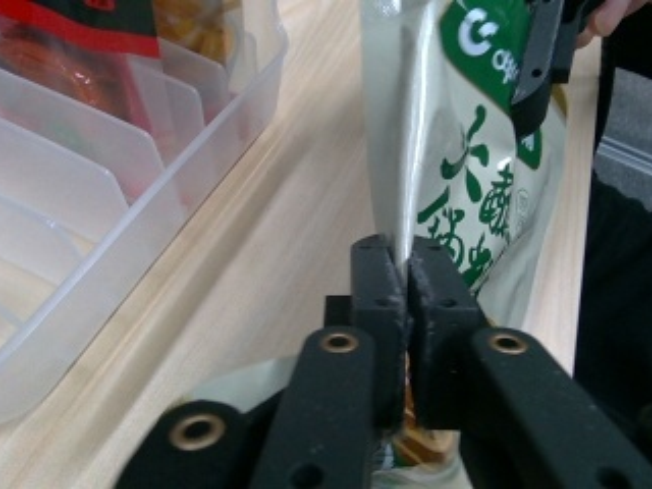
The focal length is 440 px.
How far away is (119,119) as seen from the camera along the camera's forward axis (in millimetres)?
173

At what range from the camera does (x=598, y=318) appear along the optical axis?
0.275 meters

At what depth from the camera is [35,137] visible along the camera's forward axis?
6.46 inches

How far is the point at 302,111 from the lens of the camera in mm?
284

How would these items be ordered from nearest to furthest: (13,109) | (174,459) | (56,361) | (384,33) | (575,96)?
(174,459) → (384,33) → (56,361) → (13,109) → (575,96)

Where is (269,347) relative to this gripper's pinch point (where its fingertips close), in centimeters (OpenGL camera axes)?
(-4.2, -3.8, -8.6)

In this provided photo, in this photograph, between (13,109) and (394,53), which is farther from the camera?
(13,109)

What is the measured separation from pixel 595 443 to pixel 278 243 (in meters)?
0.190

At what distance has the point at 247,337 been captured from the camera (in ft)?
0.654

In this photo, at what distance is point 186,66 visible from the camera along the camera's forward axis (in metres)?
0.196

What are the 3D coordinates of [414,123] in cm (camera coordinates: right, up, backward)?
(2.0, 2.8, -9.9)

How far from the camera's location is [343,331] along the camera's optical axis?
0.242 feet

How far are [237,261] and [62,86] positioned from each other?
102 mm

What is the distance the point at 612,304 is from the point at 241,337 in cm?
24.0

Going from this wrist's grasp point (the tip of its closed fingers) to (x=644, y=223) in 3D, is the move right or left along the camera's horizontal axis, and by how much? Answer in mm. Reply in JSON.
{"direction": "right", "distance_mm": 232}

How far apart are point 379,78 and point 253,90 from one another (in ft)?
0.436

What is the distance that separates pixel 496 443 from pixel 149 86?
181 millimetres

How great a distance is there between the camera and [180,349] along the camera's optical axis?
0.636 ft

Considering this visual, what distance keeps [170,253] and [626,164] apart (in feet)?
4.724

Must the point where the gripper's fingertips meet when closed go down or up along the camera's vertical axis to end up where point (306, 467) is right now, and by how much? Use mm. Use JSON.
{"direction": "down", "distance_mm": 17}

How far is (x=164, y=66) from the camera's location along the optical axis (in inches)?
7.60

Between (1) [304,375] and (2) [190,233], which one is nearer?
(1) [304,375]

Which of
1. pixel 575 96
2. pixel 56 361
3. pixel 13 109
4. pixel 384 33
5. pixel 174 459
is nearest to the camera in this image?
pixel 174 459

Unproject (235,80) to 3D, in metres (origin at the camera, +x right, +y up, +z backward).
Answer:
(-0.043, 0.079, -0.217)

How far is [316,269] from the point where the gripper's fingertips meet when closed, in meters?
0.111

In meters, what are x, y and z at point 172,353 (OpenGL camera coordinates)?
(-0.065, -0.046, -0.193)
